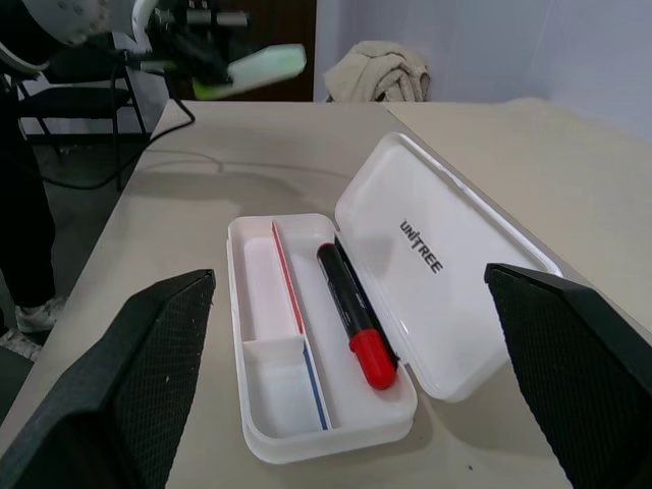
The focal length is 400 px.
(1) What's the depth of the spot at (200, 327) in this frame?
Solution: around 9.2 cm
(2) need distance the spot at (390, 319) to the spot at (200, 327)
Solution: around 17.2 cm
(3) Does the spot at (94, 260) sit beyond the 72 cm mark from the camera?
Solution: no
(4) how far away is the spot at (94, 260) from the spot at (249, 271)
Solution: around 12.7 cm
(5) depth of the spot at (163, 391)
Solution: around 6.9 cm
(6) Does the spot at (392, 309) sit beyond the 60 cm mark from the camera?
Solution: no
